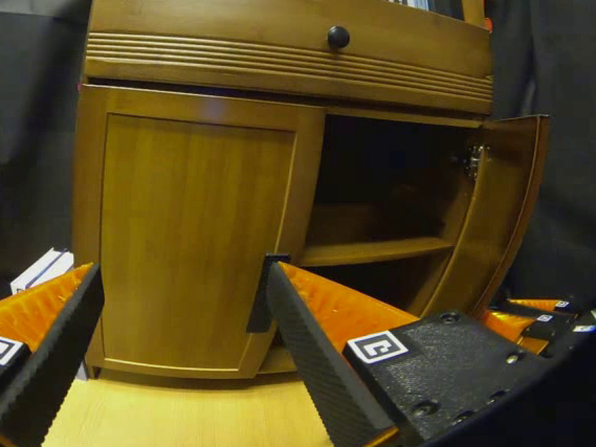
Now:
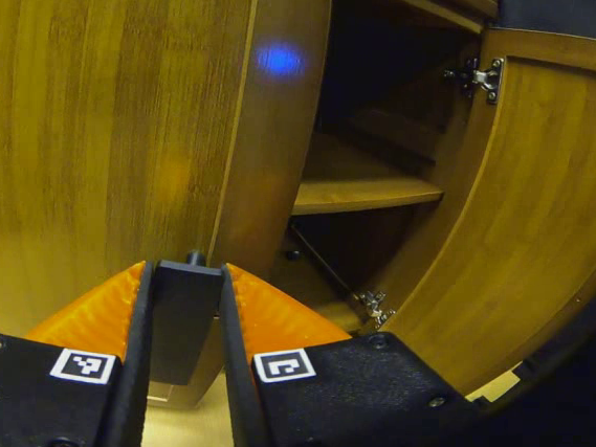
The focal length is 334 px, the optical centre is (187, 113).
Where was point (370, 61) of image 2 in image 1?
[403, 145]
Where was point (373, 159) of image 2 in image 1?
[401, 223]
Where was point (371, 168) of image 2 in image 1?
[397, 230]
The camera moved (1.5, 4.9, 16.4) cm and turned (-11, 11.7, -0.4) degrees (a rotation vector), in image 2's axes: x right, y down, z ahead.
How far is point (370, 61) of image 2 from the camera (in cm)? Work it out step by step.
Match in image 1: (403, 145)
Lens distortion: too large to triangulate
Estimated depth ≈ 44.1 cm
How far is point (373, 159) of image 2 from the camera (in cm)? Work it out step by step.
Match in image 1: (401, 223)
Lens distortion: too large to triangulate
Estimated depth ≈ 39.2 cm
